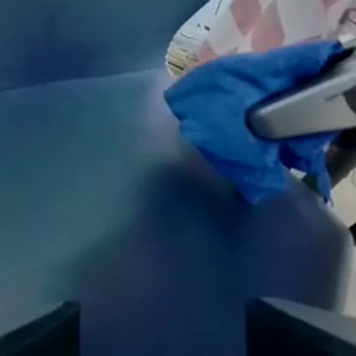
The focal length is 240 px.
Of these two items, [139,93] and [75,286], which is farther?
[139,93]

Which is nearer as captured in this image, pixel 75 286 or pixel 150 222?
pixel 75 286

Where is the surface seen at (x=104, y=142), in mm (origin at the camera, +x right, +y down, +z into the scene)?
(-68, -33, 216)

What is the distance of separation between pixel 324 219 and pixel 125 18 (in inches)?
13.58

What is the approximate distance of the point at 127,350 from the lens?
0.111 metres

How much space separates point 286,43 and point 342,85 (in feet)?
0.978

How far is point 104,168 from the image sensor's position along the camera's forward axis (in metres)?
0.195

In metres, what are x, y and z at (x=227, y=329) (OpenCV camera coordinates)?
(0.033, 0.098, 0.138)

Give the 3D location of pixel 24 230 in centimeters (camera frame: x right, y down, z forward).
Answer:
(-9.7, 3.3, 13.5)

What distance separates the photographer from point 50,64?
0.236 m

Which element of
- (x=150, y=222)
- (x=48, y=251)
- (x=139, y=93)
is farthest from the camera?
(x=139, y=93)

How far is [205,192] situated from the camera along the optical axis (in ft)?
0.717

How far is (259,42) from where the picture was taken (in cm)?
37.8

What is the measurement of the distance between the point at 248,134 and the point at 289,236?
11.6cm

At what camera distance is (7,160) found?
16.2 centimetres

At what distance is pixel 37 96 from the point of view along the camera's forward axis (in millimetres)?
224

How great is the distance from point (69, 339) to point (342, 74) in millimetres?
175

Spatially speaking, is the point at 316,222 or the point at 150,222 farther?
the point at 316,222

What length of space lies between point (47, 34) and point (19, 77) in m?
0.053

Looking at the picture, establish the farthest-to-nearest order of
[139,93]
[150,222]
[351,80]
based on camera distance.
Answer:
[139,93] > [150,222] > [351,80]

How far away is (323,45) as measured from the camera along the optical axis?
0.119m

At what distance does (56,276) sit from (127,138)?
147mm

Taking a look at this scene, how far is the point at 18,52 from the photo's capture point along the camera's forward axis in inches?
7.85
